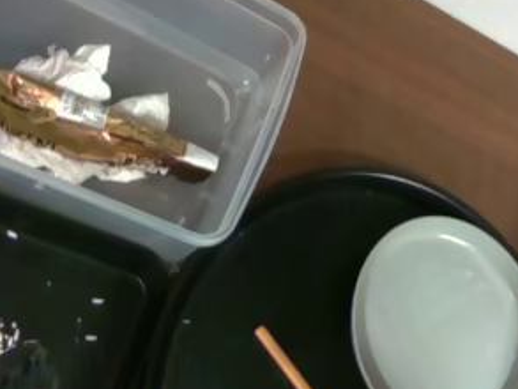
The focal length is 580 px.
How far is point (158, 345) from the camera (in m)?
0.384
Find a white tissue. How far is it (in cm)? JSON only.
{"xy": [73, 71], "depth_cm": 38.2}
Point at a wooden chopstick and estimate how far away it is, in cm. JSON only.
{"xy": [264, 336], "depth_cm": 42.5}
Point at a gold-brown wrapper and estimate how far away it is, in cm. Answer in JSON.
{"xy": [41, 114], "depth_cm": 36.4}
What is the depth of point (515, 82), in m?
0.652
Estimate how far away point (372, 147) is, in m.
0.534
